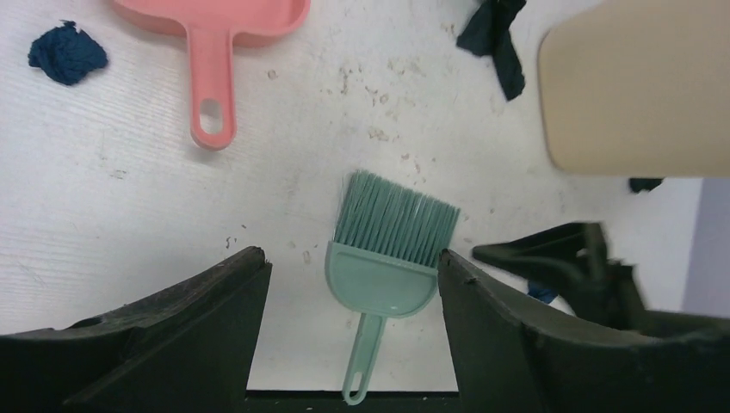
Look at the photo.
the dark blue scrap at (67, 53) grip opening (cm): 3.3
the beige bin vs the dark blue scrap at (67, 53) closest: dark blue scrap
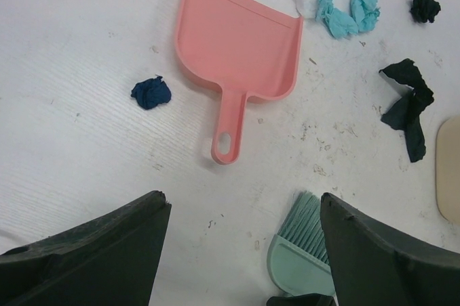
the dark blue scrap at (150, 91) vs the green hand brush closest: dark blue scrap
